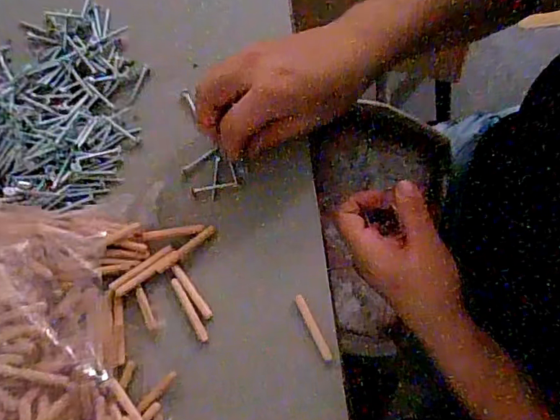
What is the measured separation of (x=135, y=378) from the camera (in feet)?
1.07

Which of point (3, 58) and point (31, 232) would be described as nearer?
point (31, 232)

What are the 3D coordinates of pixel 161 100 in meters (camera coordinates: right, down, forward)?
(-0.094, -0.087, 0.385)

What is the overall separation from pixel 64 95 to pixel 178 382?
0.24 meters

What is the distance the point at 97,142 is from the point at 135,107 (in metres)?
0.04

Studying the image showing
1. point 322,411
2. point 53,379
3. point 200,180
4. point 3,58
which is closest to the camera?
point 53,379

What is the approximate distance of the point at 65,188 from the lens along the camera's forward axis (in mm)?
364

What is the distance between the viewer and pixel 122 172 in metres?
0.37

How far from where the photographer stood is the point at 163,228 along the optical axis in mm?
352

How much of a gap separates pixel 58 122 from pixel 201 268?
0.16 metres

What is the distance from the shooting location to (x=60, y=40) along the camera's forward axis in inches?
15.97

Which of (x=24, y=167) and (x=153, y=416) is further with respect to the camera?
(x=24, y=167)

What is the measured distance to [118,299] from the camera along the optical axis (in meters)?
0.34

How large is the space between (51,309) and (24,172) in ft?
0.36

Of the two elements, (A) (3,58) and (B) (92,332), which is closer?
(B) (92,332)

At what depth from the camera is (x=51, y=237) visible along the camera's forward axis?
341mm

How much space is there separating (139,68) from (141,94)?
2.4 cm

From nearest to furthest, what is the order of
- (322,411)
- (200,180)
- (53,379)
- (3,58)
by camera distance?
(53,379), (322,411), (200,180), (3,58)

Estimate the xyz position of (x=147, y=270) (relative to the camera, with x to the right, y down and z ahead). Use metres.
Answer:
(-0.093, 0.043, 0.344)

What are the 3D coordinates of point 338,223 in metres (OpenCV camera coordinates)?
(0.044, 0.010, 0.351)

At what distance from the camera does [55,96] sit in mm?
391

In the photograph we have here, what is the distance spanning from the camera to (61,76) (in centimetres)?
39.5

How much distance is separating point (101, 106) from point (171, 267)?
14.4 cm
